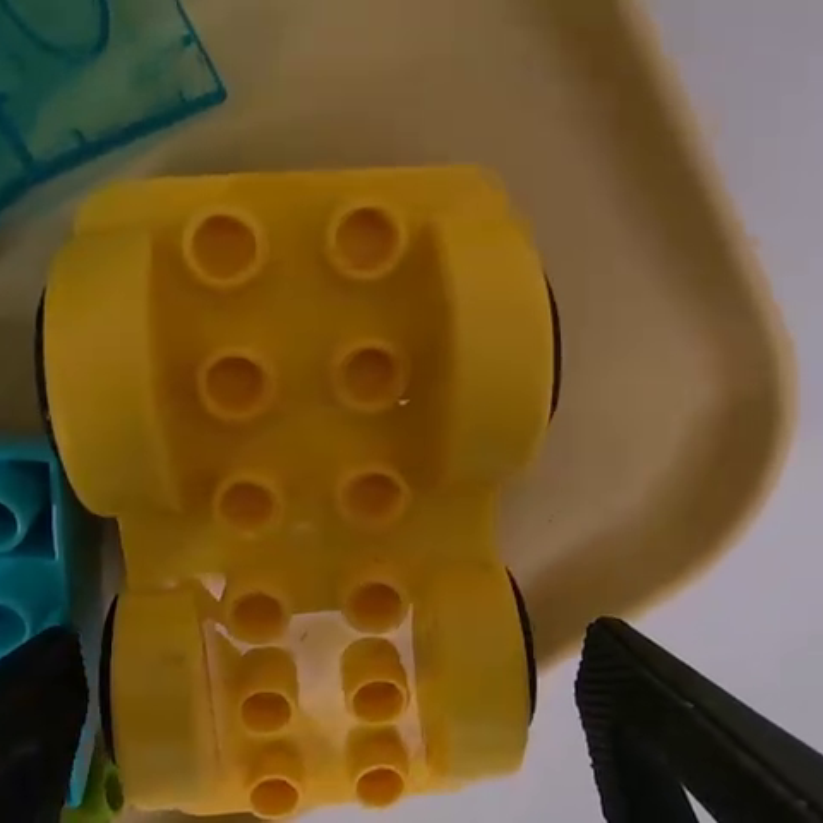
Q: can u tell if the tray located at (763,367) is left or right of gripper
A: Right
